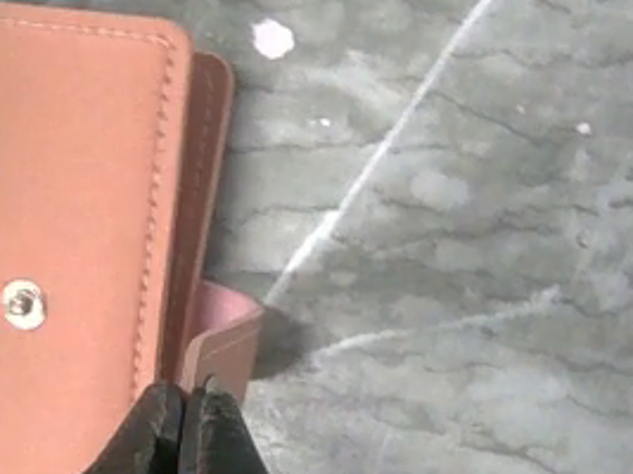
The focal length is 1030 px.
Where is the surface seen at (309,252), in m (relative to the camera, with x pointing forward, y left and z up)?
(0.189, 0.002, -0.003)

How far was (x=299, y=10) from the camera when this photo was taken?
0.18 meters

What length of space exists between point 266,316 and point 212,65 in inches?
1.88

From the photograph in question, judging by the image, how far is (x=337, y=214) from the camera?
0.614 feet

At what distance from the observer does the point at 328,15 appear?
0.596ft

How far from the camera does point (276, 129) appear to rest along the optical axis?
0.19 metres

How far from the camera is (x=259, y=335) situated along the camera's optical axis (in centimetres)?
19.4

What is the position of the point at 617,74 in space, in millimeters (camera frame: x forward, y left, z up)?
(173, -48, 26)

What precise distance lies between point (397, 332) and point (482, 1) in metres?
0.06

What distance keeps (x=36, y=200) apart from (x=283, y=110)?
4.7cm

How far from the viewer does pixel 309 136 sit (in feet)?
0.61

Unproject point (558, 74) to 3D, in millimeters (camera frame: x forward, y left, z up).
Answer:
(175, -39, 27)

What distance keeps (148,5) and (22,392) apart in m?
0.07

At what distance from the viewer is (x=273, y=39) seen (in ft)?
0.61

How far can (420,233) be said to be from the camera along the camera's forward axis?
0.604 ft

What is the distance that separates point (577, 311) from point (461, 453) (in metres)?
0.03

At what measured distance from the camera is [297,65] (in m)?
0.18

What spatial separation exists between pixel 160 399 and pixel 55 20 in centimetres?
7.0
